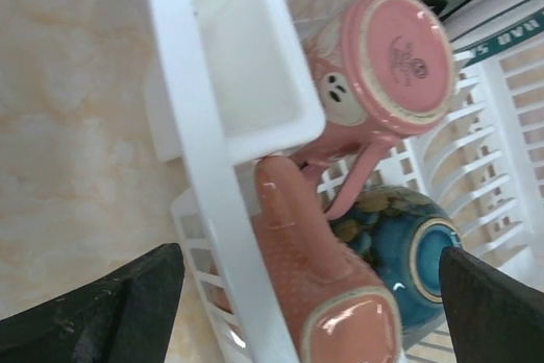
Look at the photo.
Is the blue bowl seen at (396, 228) located on the left relative to the gripper in this image?
Answer:
No.
The dish rack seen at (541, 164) — left of the gripper or not?
Answer:
No.
How far sideways must you move the gripper to be aligned with the dotted pink cup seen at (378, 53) (inches)? Leave out the unit. Count right as positive.
Answer:
1.5
